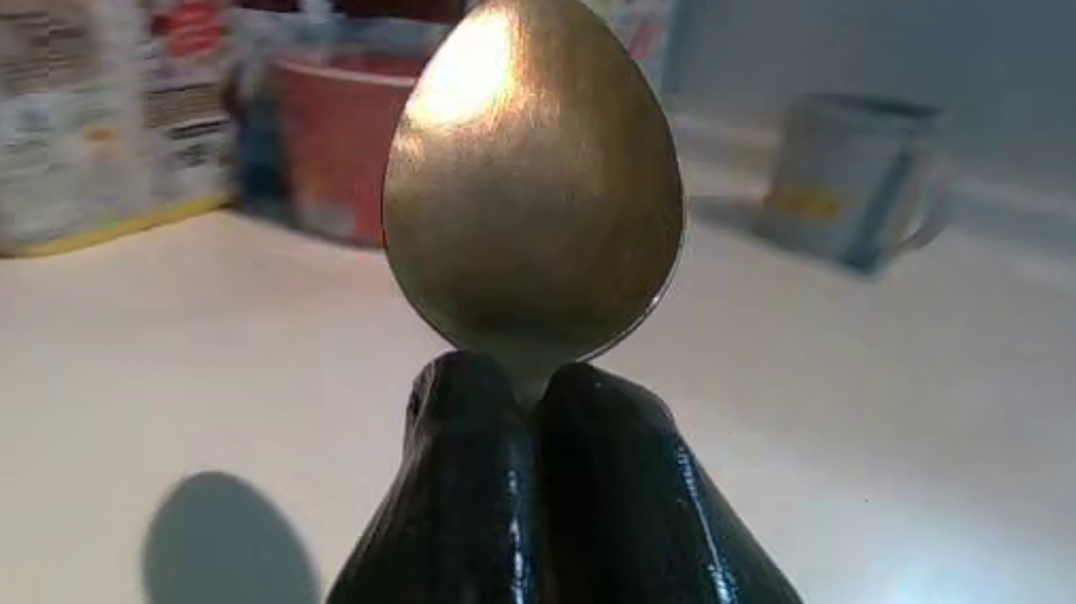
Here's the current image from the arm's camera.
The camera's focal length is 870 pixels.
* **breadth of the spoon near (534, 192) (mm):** 46
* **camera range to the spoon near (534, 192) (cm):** 12.0
